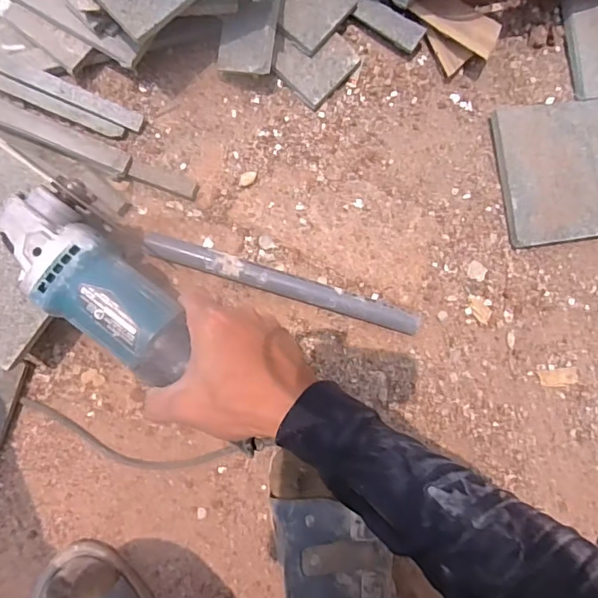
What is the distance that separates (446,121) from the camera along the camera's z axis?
52.0 cm

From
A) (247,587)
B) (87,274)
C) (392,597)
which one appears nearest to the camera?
(87,274)

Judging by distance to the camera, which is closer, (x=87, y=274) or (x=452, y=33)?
(x=87, y=274)

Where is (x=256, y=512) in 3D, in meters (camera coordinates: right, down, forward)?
(-0.042, 0.206, 0.498)

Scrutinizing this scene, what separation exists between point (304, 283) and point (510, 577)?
0.292 metres

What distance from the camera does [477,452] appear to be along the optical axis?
515 millimetres

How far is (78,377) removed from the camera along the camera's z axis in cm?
49.0

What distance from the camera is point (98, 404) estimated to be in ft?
1.617

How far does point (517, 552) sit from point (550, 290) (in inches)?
13.33

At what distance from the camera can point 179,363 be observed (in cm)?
33.6

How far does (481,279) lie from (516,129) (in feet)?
0.498

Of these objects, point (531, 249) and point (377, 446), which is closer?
point (377, 446)

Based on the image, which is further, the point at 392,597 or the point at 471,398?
the point at 471,398

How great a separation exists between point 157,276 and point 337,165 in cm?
21.0

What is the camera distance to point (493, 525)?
26.4 centimetres

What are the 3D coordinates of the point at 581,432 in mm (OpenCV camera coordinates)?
(287, 136, 531)

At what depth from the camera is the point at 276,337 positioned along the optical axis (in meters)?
0.337

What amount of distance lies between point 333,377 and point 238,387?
0.214 metres

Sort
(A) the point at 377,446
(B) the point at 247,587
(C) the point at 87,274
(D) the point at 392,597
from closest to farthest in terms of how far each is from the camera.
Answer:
1. (A) the point at 377,446
2. (C) the point at 87,274
3. (D) the point at 392,597
4. (B) the point at 247,587

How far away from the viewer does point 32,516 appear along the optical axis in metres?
0.487

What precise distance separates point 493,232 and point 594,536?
32.1 centimetres

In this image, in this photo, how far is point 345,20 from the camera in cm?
50.6

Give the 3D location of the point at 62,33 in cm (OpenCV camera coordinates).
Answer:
(-22.7, -25.5, 47.3)
